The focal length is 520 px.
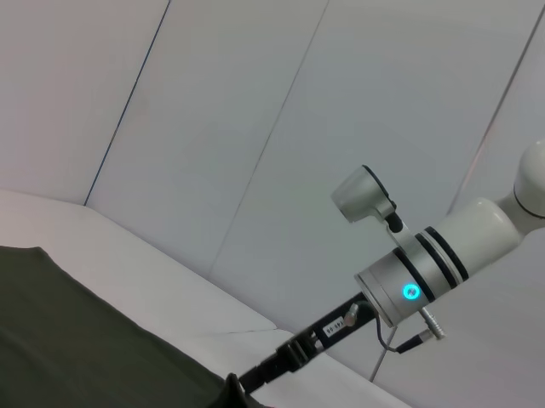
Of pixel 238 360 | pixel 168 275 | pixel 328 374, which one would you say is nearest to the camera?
pixel 238 360

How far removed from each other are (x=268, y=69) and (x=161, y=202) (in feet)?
1.190

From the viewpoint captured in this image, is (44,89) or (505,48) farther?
(44,89)

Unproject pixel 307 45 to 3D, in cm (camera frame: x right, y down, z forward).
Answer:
(8.1, -31.8, 102.2)

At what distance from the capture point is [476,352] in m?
0.801

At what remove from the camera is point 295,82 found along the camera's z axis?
1.022m

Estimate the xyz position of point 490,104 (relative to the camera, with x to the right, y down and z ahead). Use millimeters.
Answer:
(362, -166, 846)

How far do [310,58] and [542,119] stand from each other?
0.427 meters

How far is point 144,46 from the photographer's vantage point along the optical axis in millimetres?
1163

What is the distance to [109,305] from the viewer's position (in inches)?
26.12

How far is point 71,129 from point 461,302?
82.7 centimetres

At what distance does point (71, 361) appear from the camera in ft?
1.635

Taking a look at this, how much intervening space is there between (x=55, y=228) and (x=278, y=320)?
43.0 centimetres

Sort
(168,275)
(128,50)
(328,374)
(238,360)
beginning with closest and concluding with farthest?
(238,360) < (328,374) < (168,275) < (128,50)

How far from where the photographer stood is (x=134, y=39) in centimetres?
113.5

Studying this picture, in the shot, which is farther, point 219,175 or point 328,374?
point 219,175

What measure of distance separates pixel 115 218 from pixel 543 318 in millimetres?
855

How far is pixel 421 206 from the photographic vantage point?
2.858 feet

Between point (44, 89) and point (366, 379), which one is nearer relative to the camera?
point (366, 379)

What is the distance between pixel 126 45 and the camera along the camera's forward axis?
112.5 cm

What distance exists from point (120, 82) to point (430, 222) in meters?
0.723

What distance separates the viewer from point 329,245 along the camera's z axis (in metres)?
0.936

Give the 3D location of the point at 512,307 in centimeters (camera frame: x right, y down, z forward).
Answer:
(37.0, 15.1, 78.9)
